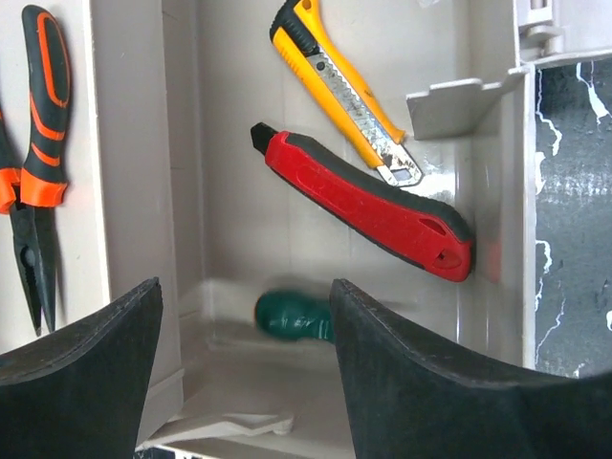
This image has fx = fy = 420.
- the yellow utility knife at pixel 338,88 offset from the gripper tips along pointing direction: 15.1cm
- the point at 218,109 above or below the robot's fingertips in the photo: Above
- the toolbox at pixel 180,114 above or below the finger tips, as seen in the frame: Above
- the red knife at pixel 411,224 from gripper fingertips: 12.8cm
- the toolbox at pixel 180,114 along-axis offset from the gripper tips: 18.2cm
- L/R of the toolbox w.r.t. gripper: Left
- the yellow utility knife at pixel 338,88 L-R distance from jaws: Right by 5.8cm
